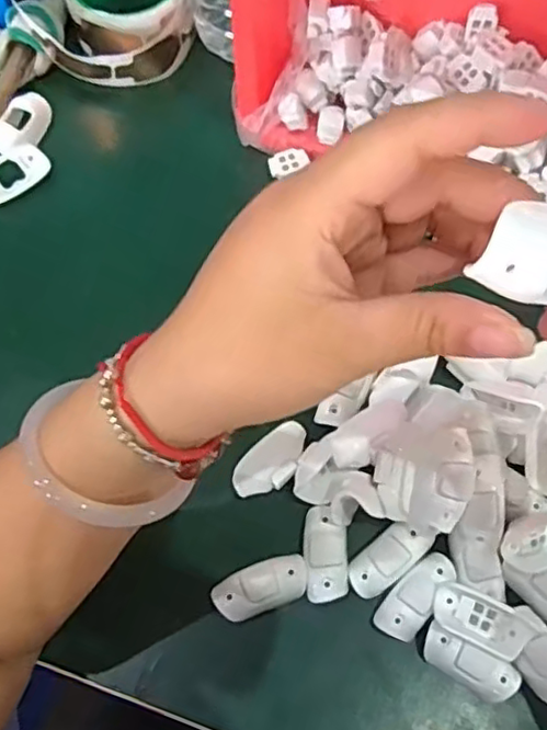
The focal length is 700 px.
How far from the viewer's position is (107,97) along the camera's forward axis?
1.820 feet

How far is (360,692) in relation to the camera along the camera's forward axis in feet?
1.227

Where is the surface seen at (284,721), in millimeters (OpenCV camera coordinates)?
(6, 197, 371)

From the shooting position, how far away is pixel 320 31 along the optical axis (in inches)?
19.15

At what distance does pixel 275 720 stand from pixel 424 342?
0.266 m

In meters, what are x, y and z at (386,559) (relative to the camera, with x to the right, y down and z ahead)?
(0.062, 0.106, 0.372)

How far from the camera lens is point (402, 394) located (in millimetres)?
413

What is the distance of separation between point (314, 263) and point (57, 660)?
28.2cm

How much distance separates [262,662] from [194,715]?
0.150 feet

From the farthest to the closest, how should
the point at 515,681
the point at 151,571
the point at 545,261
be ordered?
the point at 151,571
the point at 515,681
the point at 545,261

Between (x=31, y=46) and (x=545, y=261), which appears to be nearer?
(x=545, y=261)

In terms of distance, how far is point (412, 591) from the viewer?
0.366 metres

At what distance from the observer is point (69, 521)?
27.3 centimetres

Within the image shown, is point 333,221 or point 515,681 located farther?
point 515,681

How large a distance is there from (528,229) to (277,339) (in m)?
0.075

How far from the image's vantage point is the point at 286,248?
0.644 feet

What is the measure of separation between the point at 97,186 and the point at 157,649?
1.084 feet

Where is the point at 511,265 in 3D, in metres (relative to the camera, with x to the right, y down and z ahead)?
(0.066, -0.027, 0.193)

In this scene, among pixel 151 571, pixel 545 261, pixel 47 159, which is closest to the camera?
pixel 545 261

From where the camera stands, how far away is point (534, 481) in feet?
1.254

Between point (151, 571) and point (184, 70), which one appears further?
point (184, 70)

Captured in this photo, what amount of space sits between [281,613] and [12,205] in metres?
0.339

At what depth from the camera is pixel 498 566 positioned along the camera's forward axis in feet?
1.215
